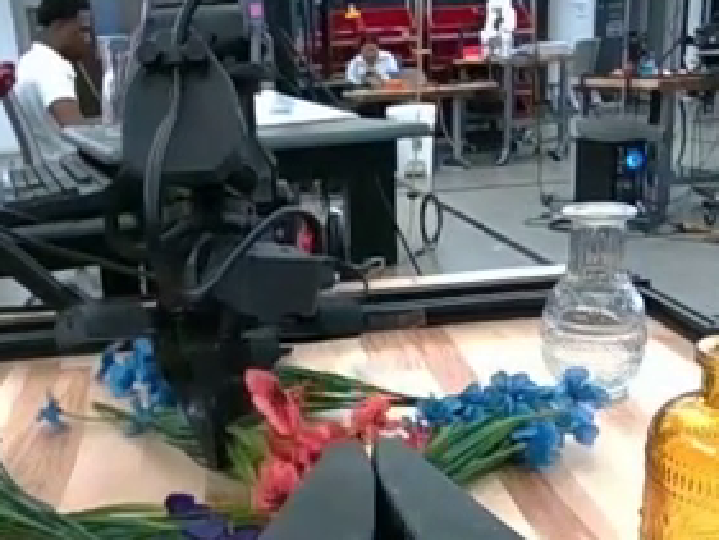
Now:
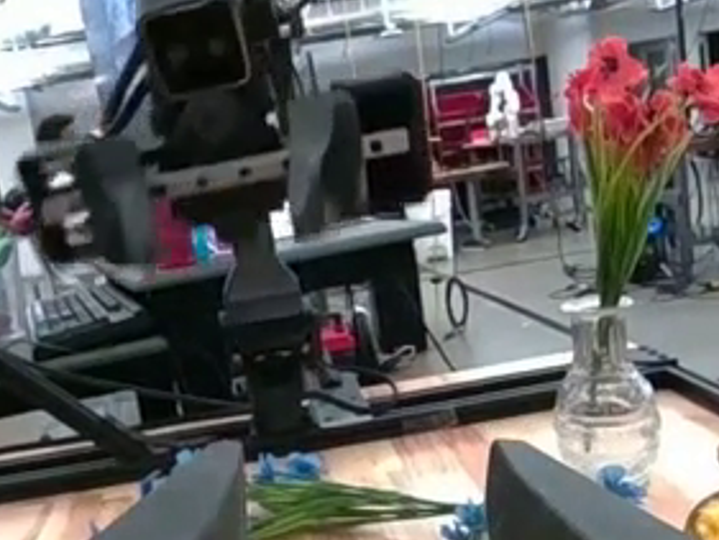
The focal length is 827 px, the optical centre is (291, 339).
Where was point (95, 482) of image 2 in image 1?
[54, 351]
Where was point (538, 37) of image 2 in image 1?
out of view
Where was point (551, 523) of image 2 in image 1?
on the gripper
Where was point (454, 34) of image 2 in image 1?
out of view
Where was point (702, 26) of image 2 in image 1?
out of view
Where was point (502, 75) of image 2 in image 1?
out of view
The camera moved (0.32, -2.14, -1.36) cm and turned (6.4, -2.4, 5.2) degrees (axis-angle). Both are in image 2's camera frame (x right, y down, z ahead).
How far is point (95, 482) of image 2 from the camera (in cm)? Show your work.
Match in image 1: (54, 351)
Lens distortion: small
Without the rotation = (54, 351) rotated by (-6.4, 2.4, -5.2) degrees = (95, 463)
Shift in y = 463 - 482 = -19 px
Pixels from centre = 463 - 339 = 124 px
Depth = (focal length · move down - pixels from centre · move ahead) / shift = (827 · (-2.14) - 124 · (-1.36)) / (-19) = (-1769.78 - (-168.64)) / (-19) = -1601.14 / (-19) = 84.3 cm
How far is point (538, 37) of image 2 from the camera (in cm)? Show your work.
Match in image 1: out of view, so can't triangulate
Depth by eye ≈ 481.0 cm
